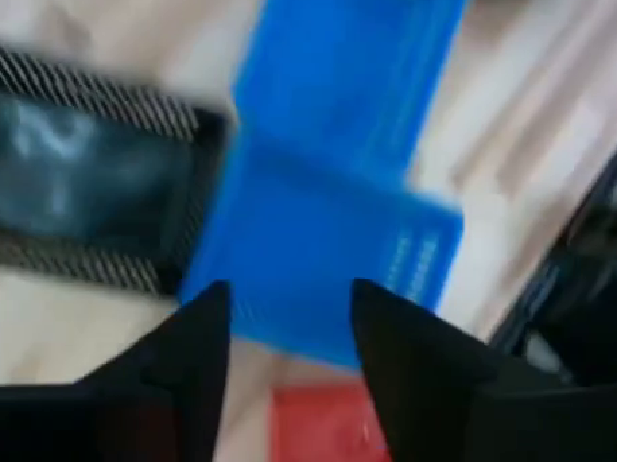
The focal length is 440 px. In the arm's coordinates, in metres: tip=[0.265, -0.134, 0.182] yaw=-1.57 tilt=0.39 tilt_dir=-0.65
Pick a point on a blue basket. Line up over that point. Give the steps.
Blue basket: pixel (334, 206)
Spot straight below the gripper: (203, 246)
Gap right in the picture ≈ 0.092 m
Gap up in the picture ≈ 0.024 m
Picture right, in the arm's axes = (cos(yaw), sin(yaw)) = (cos(-1.57), sin(-1.57)) = (0.001, -1.000)
Picture up, in the arm's axes = (-sin(yaw), cos(yaw)) = (1.000, 0.001)
Move = gap right × picture right + gap up × picture up = 0.092 × (0.001, -1.000) + 0.024 × (1.000, 0.001) = (0.024, -0.092) m
Target = tip + move = (0.265, -0.134) + (0.024, -0.092) = (0.289, -0.226) m
Distance to move = √(0.024² + (-0.092)²) = 0.095 m
Already lined up (within 0.02 m)? 0.095 ≥ 0.02, so no
